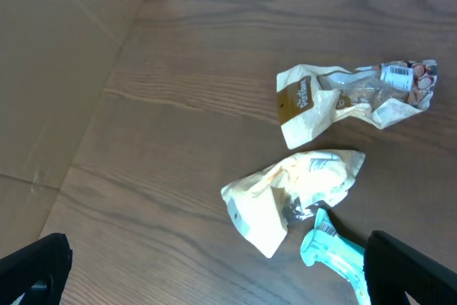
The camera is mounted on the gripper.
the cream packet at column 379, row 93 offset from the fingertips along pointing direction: 303 millimeters
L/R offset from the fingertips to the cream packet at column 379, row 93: 247 millimeters right
